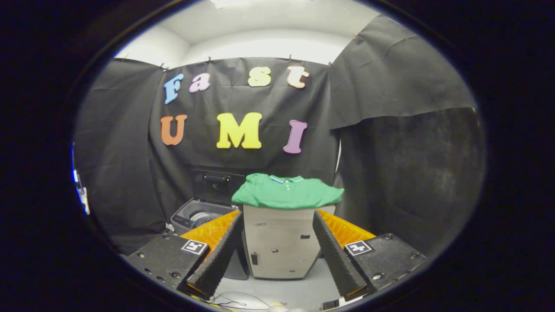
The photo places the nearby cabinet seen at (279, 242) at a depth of 54 centimetres.
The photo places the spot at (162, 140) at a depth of 96 centimetres.
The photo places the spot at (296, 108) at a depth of 105 centimetres.
